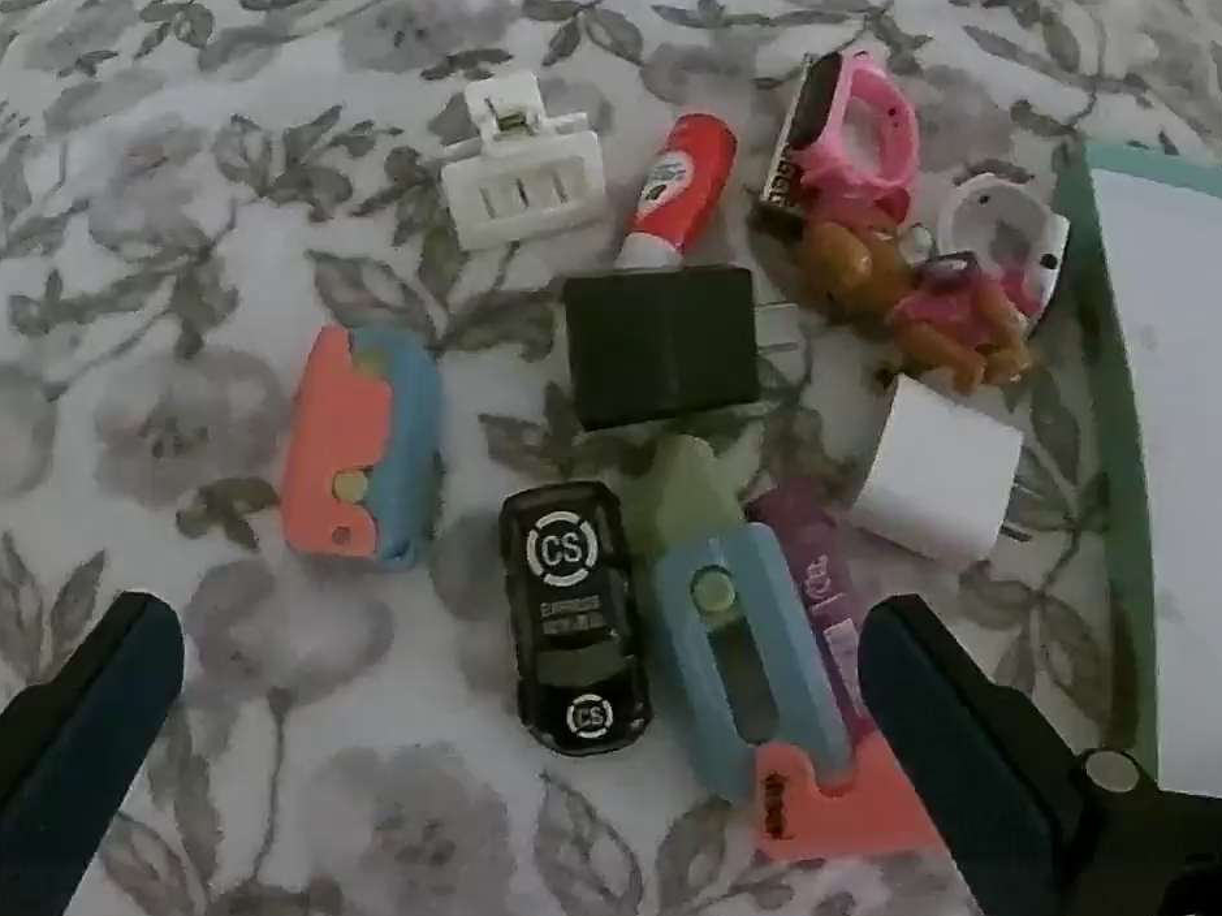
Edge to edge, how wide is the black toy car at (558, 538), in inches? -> 1.2
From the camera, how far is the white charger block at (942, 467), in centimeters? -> 19.3
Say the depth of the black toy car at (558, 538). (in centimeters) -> 19.8
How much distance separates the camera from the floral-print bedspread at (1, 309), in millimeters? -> 289
